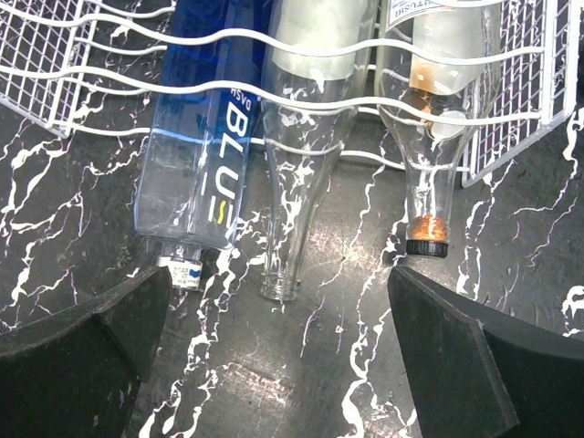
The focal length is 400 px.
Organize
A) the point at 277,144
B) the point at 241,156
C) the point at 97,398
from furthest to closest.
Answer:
the point at 277,144
the point at 241,156
the point at 97,398

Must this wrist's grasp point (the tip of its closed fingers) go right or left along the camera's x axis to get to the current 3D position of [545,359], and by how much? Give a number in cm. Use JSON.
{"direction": "right", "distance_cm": 4.5}

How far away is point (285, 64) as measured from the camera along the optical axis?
30.6 centimetres

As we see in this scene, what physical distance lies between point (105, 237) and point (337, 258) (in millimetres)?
206

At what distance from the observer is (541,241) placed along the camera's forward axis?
0.334 meters

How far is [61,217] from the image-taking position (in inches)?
13.92

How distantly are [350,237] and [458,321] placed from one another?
0.251 m

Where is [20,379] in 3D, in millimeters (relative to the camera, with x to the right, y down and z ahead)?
(-45, 26, 63)

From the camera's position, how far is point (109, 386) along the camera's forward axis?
0.096 metres

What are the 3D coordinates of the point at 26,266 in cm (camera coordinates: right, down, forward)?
(-23.8, 4.3, 34.7)

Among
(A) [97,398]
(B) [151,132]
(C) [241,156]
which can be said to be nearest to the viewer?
(A) [97,398]

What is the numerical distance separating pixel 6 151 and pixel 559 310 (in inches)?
20.11

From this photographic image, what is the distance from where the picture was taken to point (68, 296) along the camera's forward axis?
0.341 m

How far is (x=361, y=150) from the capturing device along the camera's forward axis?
0.356 metres

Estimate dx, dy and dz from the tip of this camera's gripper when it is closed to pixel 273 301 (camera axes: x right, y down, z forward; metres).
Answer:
(-0.011, 0.049, 0.185)

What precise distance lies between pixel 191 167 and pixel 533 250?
28.6 centimetres

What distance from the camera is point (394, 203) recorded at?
1.134 feet

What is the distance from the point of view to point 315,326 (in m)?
0.329

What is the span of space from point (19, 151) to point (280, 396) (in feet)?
1.075

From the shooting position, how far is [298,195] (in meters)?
0.344

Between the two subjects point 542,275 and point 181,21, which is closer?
point 181,21

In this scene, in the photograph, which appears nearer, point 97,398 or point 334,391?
point 97,398

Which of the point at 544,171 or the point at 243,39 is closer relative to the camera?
the point at 243,39

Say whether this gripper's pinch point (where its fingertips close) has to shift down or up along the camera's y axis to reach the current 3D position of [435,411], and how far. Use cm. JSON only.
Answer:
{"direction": "down", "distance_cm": 3.1}

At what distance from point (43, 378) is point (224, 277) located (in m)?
0.270

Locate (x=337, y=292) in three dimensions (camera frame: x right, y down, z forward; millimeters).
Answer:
(38, 62, 333)

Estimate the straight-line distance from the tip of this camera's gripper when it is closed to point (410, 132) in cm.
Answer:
18.9
